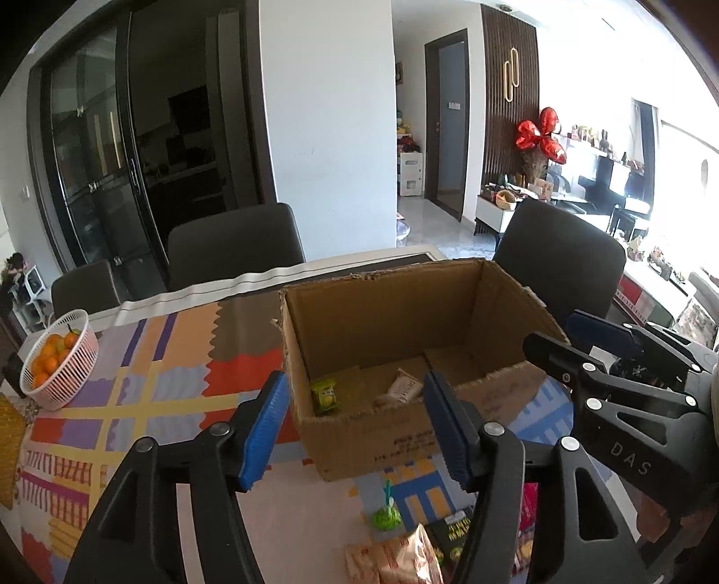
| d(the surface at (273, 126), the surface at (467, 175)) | 79 inches. |
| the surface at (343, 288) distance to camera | 11 inches. |
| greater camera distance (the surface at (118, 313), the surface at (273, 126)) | The surface at (273, 126). |
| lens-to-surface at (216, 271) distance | 25 inches. |
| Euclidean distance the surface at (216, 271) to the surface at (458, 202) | 118 inches. |
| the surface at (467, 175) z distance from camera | 91 inches. |
